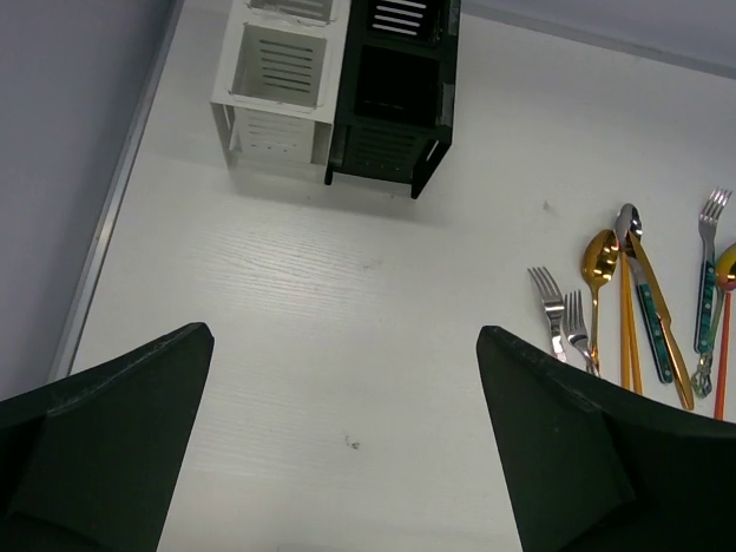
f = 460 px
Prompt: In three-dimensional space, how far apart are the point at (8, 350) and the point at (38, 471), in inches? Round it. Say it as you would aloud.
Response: sixteen inches

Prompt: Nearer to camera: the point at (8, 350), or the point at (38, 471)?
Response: the point at (38, 471)

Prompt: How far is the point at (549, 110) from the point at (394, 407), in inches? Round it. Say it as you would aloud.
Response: seventeen inches

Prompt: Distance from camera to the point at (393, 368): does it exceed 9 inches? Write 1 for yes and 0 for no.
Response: 1

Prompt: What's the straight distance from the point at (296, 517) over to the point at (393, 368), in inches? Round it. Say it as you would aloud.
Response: seven inches

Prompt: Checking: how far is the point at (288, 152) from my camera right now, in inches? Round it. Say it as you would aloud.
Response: nineteen inches

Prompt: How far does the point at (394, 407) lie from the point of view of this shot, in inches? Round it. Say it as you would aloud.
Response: nineteen inches

